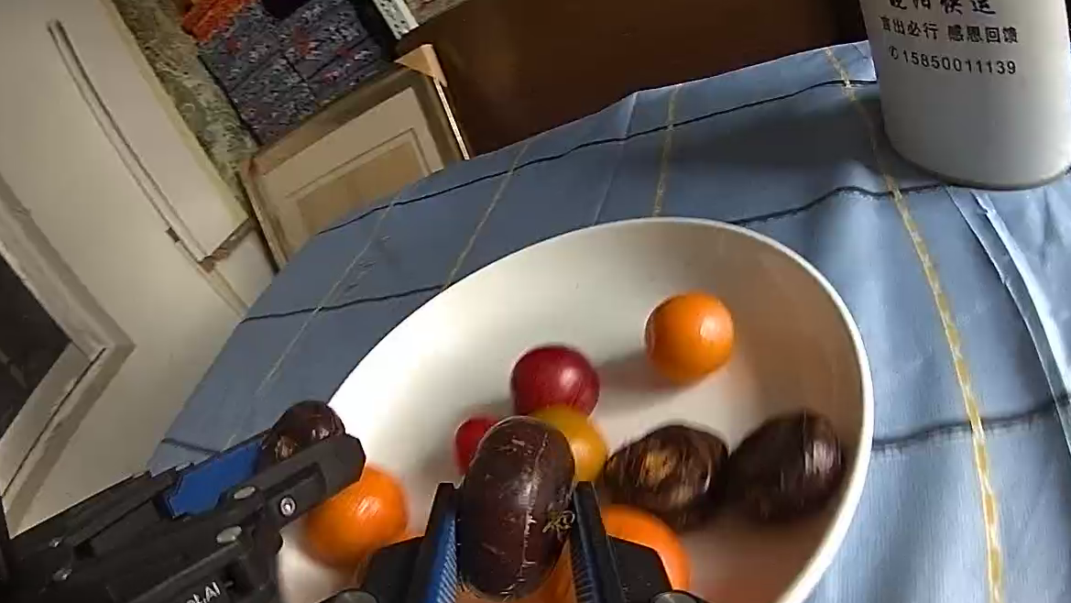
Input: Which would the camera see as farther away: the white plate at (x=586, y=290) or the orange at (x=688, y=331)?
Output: the white plate
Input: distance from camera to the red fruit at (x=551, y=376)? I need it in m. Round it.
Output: 0.23 meters
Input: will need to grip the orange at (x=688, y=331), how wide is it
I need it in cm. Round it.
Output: 4 centimeters
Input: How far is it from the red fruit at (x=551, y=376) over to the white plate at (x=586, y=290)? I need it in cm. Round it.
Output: 9 centimeters
